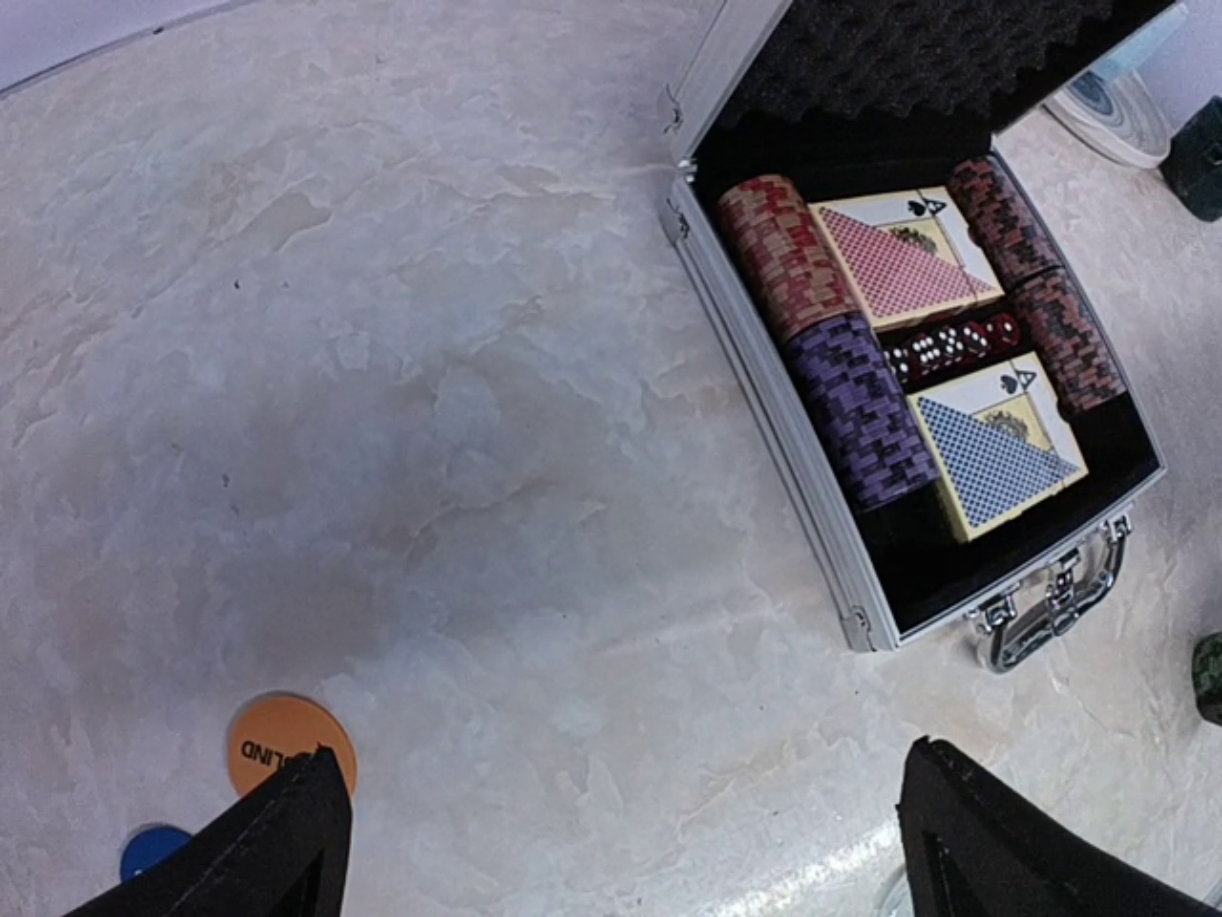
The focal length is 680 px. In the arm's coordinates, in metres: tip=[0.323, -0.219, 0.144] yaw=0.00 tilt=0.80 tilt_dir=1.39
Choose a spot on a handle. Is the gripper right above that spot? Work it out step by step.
Handle: pixel (1016, 635)
Going straight down, the gripper lands at: (550, 732)
Error right in the image ≈ 0.203 m
Error up in the image ≈ 0.022 m
Image right, in the arm's axes = (cos(yaw), sin(yaw)) = (cos(0.00), sin(0.00)) = (1.000, 0.000)
Image up, in the arm's axes = (-sin(yaw), cos(yaw)) = (0.000, 1.000)
Move = error right × image right + error up × image up = 0.203 × (1.000, 0.000) + 0.022 × (0.000, 1.000) = (0.203, 0.022) m
Goal = tip + move = (0.323, -0.219) + (0.203, 0.022) = (0.526, -0.197) m
Distance to move = √(0.203² + 0.022²) = 0.204 m
Lined up (within 0.02 m)? 0.204 ≥ 0.02, so no
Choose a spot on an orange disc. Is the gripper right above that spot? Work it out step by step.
Orange disc: pixel (277, 726)
Going straight down, the gripper lands at: (550, 732)
Error right in the image ≈ -0.097 m
Error up in the image ≈ -0.003 m
Image right, in the arm's axes = (cos(yaw), sin(yaw)) = (cos(0.00), sin(0.00)) = (1.000, 0.000)
Image up, in the arm's axes = (-sin(yaw), cos(yaw)) = (0.000, 1.000)
Move = error right × image right + error up × image up = -0.097 × (1.000, 0.000) + (-0.003) × (0.000, 1.000) = (-0.097, -0.003) m
Goal = tip + move = (0.323, -0.219) + (-0.097, -0.003) = (0.226, -0.222) m
Distance to move = √((-0.097)² + (-0.003)²) = 0.097 m
Lined up (within 0.02 m)? 0.097 ≥ 0.02, so no
